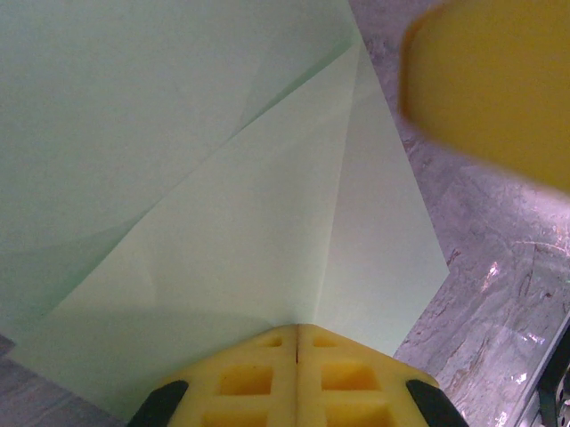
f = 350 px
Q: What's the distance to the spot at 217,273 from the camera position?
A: 7.8cm
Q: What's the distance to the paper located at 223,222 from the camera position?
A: 7.6cm
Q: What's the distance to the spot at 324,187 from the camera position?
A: 9.2cm
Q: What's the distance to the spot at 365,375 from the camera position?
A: 6.9cm
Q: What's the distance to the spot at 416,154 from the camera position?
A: 11.3cm
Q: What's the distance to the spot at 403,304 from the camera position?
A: 12.4cm
